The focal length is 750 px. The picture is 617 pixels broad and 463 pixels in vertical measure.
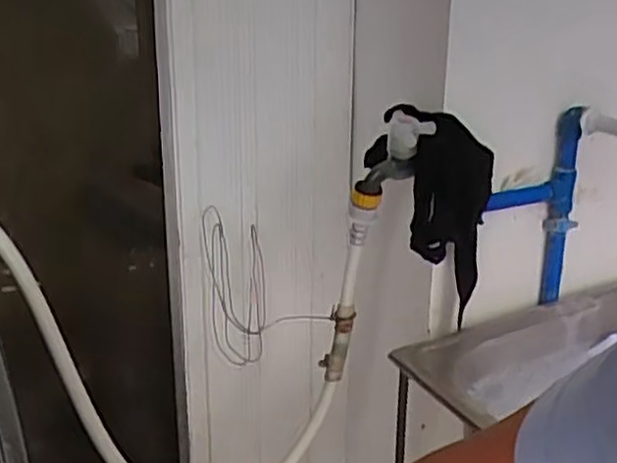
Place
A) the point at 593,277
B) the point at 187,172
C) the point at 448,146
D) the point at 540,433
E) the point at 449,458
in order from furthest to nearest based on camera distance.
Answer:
the point at 593,277 > the point at 187,172 > the point at 448,146 > the point at 449,458 > the point at 540,433

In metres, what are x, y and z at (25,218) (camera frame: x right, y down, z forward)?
(-0.605, -0.028, 1.622)

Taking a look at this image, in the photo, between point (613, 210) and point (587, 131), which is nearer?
point (587, 131)

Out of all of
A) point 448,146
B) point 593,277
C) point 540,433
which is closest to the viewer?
point 540,433

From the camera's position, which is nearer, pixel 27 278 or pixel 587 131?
pixel 27 278

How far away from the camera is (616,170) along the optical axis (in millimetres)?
949

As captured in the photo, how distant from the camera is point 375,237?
829 millimetres

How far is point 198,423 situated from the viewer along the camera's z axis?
1015 mm

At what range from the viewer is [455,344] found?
859 millimetres

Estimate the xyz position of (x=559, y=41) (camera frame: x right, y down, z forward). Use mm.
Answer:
(315, -238, 931)

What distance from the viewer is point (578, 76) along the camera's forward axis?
1005 mm

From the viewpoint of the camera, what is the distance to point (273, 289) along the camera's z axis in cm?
105.1

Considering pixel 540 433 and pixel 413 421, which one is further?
pixel 413 421

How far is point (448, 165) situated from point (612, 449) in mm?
580

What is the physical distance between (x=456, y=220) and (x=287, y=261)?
276 mm

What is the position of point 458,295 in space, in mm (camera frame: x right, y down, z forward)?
(181, 77, 898)

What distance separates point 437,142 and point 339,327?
24.1cm

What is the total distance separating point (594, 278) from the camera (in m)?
0.996

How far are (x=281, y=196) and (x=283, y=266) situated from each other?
212mm

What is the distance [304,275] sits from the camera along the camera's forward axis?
1.045m

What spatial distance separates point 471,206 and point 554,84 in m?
0.266

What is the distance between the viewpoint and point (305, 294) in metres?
1.076

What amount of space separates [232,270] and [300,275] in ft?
0.309
